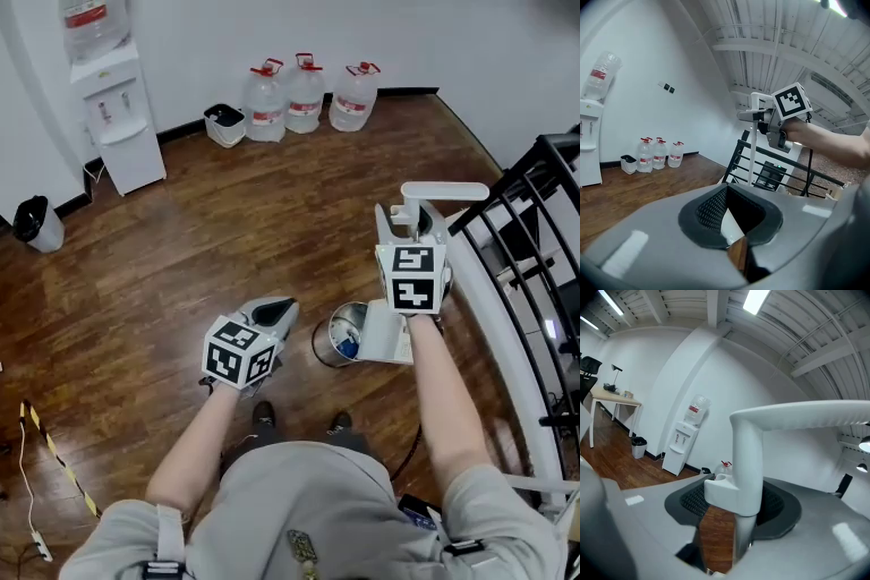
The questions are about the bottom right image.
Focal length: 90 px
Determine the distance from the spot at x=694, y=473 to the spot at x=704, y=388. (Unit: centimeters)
159.9 cm.
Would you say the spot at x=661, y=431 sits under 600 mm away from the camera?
No.
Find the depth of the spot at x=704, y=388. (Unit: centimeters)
140.2 cm.
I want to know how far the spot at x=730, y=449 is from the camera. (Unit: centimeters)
163.0 cm.
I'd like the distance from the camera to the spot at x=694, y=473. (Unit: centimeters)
156.7 cm.
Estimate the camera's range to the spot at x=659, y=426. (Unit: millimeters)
1242 mm.
